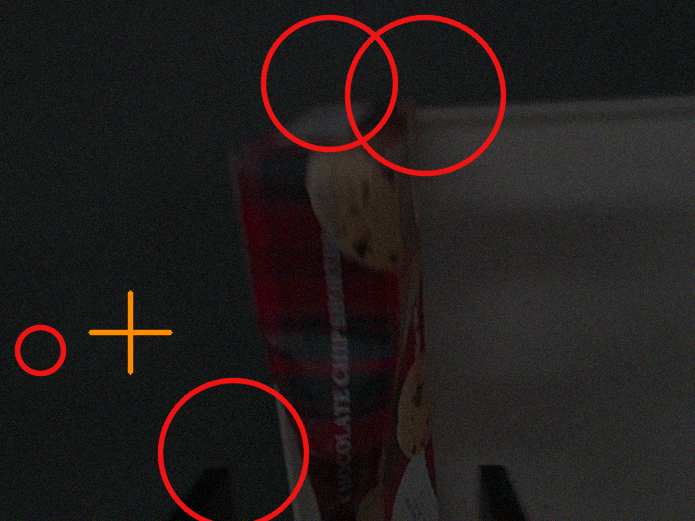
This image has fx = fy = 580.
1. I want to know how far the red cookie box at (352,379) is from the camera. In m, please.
I'd say 0.105m.
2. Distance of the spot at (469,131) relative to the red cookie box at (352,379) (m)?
Best guess: 0.148m.
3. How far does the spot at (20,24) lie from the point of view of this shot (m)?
That's 0.242m.
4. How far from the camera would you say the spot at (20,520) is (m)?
Looks like 0.317m.
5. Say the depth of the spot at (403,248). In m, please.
Depth: 0.110m.
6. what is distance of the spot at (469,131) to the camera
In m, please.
About 0.226m.
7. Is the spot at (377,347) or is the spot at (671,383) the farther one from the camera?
The spot at (671,383), I'd say.
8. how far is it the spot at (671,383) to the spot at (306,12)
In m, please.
Estimated: 0.215m.
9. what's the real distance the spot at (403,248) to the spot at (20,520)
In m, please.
Close to 0.311m.
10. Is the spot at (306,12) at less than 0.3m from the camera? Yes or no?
Yes.
